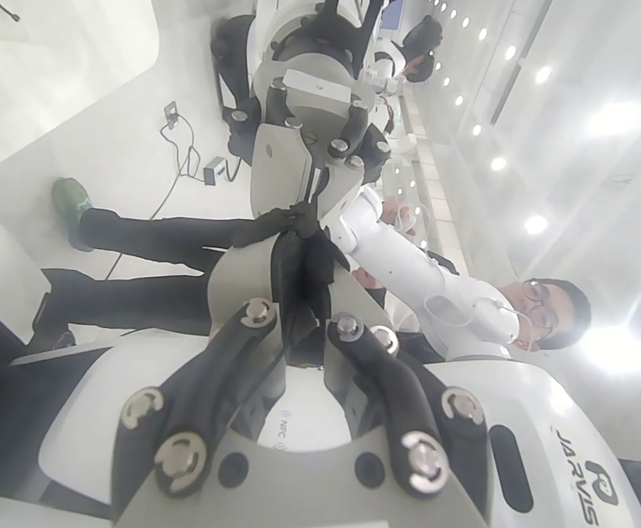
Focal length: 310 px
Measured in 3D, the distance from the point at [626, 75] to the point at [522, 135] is 1.31 meters.
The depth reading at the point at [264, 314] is 0.09 meters.
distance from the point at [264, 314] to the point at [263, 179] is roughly 0.07 meters
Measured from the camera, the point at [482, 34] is 5.53 meters away.
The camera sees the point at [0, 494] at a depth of 0.40 meters.
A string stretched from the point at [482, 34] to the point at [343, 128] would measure 7.34 meters.
